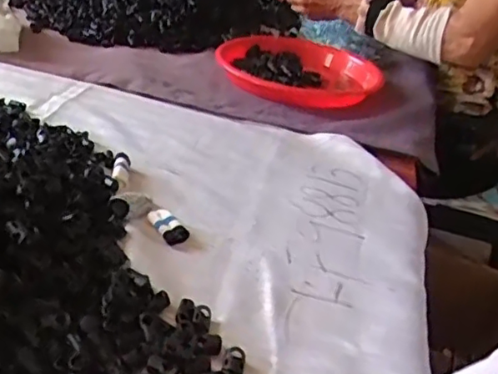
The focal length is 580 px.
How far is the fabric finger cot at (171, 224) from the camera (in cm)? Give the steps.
Endpoints: (153, 210), (182, 243)
Real span ≈ 3.9 cm
Span in pixels = √((182 − 153)² + (243 − 210)²) = 44 px
Distance = focal length × real span ÷ span in pixels = 580 × 3.9 ÷ 44 = 51.4 cm
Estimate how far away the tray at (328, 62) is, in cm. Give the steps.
Endpoints: (214, 53), (378, 90)
Real span ≈ 23.6 cm
Span in pixels = √((378 − 214)² + (90 − 53)²) = 168 px
Distance = focal length × real span ÷ span in pixels = 580 × 23.6 ÷ 168 = 81.5 cm
